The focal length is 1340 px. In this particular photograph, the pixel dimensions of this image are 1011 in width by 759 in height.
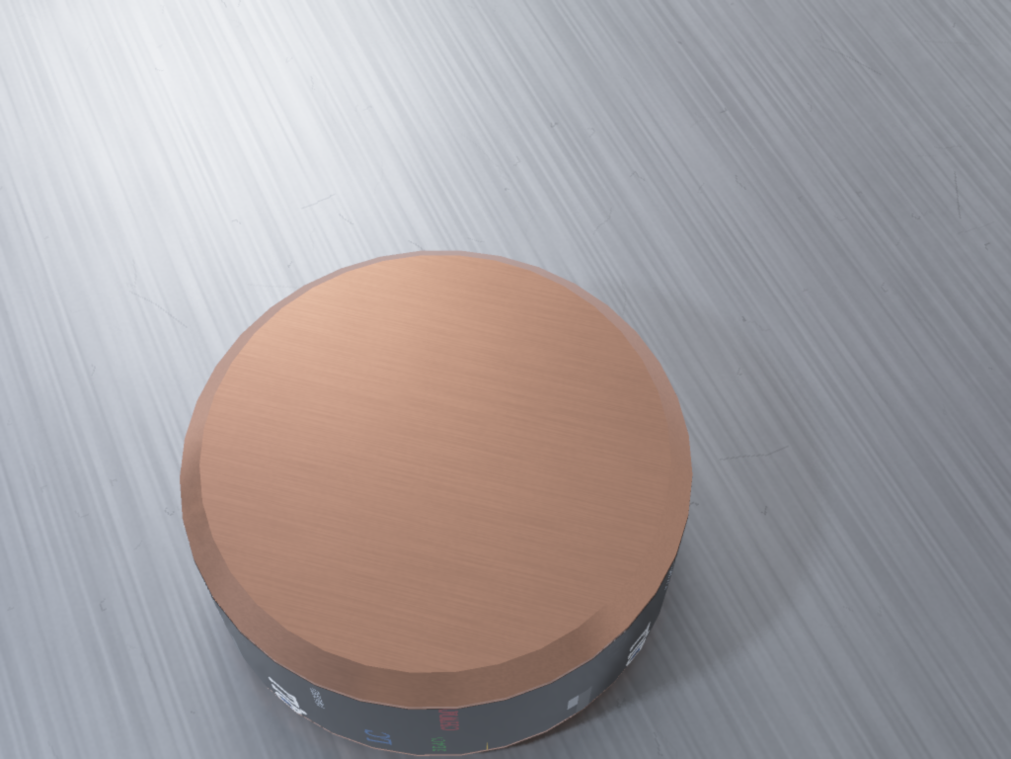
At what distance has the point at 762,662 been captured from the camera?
238 mm

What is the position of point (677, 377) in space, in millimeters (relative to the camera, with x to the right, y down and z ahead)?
(34, 0, 268)

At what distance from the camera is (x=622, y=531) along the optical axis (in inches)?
8.36

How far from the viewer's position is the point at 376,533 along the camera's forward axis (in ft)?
0.69

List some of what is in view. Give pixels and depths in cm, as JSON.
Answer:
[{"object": "can", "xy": [437, 499], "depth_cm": 21.5}]

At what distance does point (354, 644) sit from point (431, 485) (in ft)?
0.10

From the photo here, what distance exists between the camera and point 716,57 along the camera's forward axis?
312 mm

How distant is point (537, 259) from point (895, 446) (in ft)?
0.27

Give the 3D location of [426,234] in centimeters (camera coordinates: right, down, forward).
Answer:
(-1.7, -3.1, 28.6)

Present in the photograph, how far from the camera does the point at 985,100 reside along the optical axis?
1.005ft

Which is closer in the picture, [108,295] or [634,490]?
[634,490]

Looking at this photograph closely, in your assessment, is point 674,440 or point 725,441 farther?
point 725,441

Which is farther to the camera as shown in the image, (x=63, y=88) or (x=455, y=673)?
(x=63, y=88)

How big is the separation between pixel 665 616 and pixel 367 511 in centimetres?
6.2

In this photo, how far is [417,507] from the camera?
214 millimetres

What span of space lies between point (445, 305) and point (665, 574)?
60 mm

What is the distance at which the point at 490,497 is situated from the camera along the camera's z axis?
0.706ft

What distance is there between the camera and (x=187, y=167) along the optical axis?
29.5 cm
